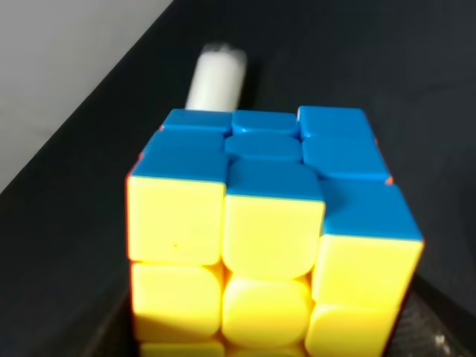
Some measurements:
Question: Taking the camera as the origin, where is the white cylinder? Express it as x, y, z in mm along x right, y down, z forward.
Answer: (-18, -98, 448)

